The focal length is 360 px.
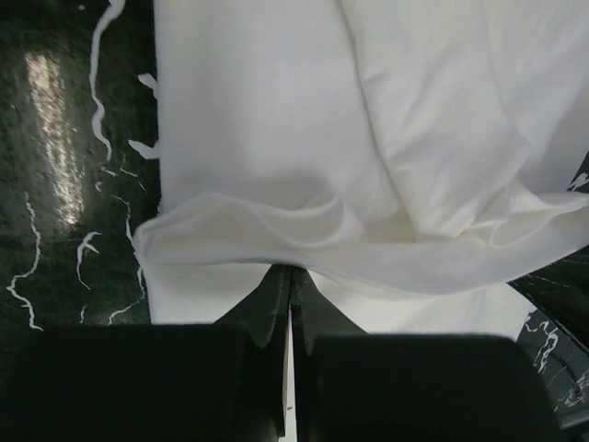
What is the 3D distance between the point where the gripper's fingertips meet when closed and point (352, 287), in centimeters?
3.9

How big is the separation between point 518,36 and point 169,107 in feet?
0.483

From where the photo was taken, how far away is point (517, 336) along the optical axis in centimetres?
29.3

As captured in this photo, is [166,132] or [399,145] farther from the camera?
[399,145]

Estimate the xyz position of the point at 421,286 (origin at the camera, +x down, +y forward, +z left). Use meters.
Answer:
(0.029, 0.165, -0.058)

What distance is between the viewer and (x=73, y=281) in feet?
0.474

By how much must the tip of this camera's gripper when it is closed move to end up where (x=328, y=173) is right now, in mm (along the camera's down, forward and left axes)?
(-41, 2, -15)

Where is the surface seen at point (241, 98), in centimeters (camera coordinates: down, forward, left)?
(-4.5, 12.8, 1.9)

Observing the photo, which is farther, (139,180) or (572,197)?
(572,197)

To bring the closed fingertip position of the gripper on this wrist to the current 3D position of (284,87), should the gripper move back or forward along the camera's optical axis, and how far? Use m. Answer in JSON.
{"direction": "back", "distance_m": 0.018}

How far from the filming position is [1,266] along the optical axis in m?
0.133

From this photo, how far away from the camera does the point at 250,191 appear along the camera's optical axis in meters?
0.144

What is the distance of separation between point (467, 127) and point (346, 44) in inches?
2.70

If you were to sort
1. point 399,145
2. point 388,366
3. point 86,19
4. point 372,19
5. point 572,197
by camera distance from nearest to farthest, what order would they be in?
point 388,366 < point 86,19 < point 372,19 < point 399,145 < point 572,197

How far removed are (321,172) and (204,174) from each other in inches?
1.87

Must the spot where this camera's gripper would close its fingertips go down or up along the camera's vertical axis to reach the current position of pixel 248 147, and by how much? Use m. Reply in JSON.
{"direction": "up", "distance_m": 0.048}

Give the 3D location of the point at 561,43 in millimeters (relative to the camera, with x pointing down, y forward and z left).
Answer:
(-82, 162, -121)

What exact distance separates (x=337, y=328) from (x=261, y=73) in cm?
9.2

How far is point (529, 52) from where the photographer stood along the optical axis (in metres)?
0.158

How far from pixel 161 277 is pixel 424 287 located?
117mm

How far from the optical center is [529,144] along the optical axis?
185 mm

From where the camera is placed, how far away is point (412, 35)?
0.439 ft

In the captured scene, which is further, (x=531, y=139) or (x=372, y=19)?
(x=531, y=139)

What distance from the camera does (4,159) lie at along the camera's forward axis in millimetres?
117

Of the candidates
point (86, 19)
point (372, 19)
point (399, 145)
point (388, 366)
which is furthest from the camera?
point (399, 145)

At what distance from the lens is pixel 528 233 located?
0.173m

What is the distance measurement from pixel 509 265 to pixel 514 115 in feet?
0.241
